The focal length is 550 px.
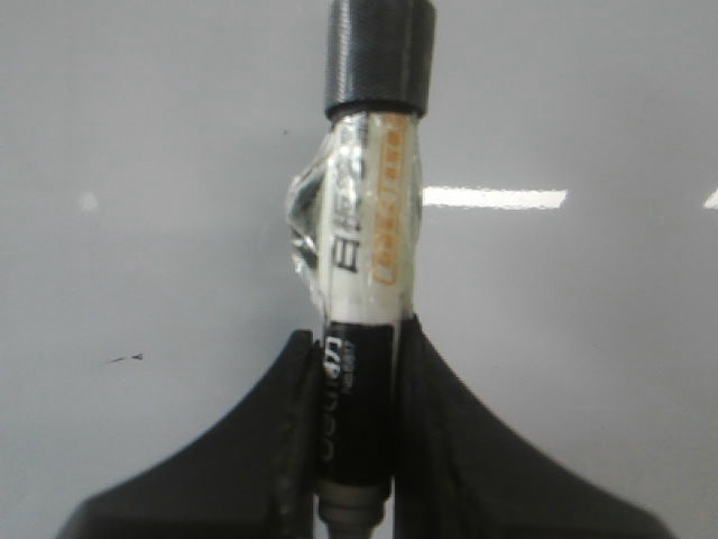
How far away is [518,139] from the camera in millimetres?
159

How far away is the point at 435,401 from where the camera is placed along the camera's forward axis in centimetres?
8.9

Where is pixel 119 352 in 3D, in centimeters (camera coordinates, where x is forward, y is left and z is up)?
(15.6, 6.8, -3.0)

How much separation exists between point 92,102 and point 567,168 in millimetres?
135

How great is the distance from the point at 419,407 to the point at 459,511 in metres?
0.03

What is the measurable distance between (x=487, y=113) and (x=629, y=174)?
4.5 centimetres

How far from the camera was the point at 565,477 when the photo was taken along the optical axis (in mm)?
71

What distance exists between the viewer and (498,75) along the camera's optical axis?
0.16 meters

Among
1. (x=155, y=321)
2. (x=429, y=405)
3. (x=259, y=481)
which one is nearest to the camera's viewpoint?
(x=259, y=481)

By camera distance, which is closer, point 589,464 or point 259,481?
point 259,481

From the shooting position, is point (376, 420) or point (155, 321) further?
point (155, 321)

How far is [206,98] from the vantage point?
155 millimetres

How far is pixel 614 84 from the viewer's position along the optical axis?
6.28 inches

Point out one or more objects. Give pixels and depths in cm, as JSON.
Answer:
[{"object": "board", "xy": [583, 338], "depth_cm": 16.1}, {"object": "white-and-black marker", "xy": [365, 225], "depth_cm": 10.7}]

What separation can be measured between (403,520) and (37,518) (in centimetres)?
11.9

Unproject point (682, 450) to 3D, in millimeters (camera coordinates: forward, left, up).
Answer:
(163, -95, -61)

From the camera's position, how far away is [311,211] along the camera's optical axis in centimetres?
11.8

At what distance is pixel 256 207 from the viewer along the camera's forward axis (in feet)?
0.51
